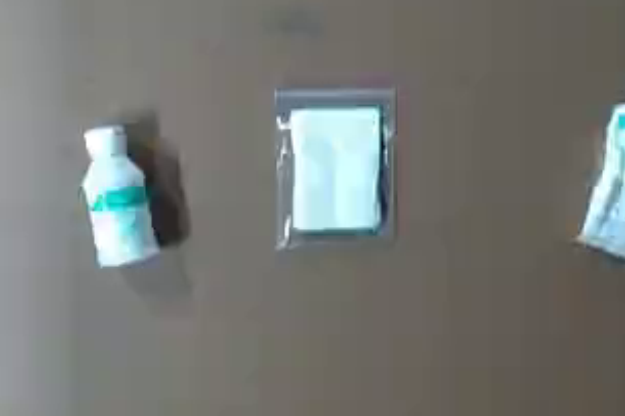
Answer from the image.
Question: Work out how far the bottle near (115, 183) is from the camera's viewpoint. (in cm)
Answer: 56.8

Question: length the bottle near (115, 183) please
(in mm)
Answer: 100

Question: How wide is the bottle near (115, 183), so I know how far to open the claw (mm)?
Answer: 43

